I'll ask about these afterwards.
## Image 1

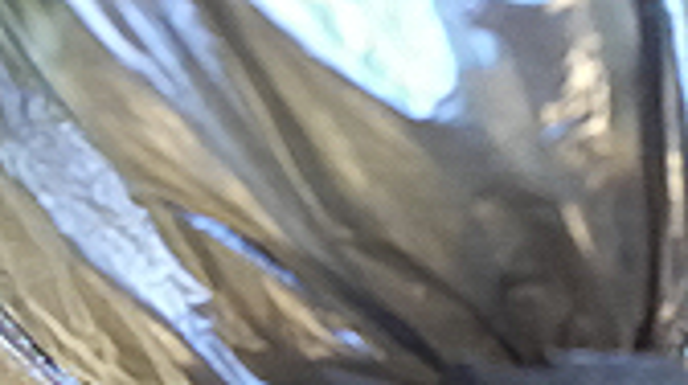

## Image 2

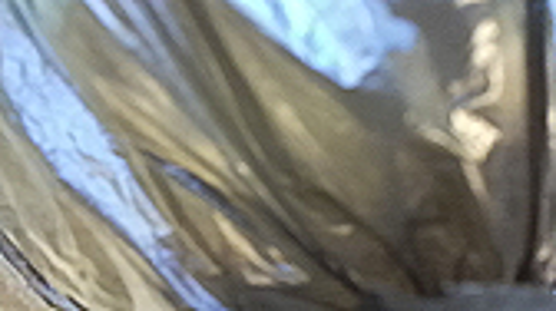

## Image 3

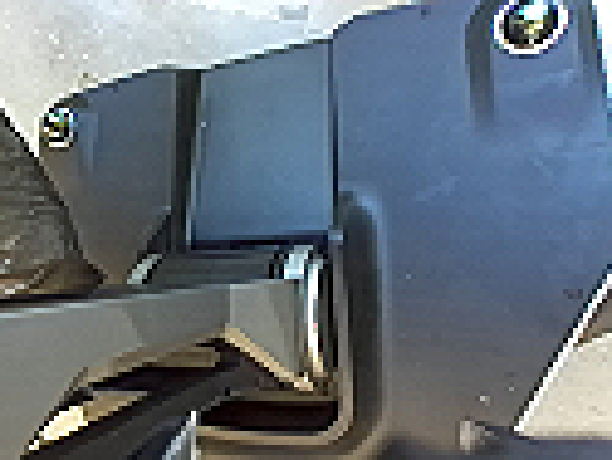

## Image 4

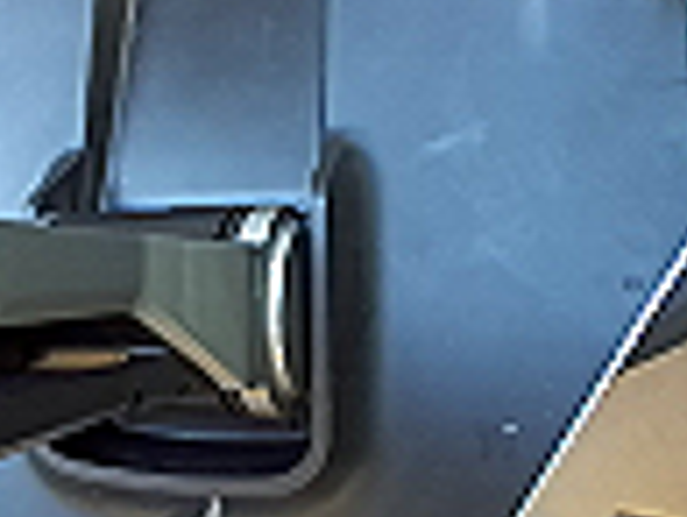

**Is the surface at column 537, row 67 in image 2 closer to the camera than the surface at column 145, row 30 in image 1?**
yes

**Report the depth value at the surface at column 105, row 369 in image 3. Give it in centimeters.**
17.7 centimetres

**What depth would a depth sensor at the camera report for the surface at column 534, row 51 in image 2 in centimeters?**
14.3 centimetres

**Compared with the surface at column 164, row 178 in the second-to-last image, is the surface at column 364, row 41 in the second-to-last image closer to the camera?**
yes

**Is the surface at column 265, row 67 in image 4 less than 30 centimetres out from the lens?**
no

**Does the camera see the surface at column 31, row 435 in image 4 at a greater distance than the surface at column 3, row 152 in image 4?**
no

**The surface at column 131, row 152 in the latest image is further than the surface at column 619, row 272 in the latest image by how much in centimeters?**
13.8 centimetres

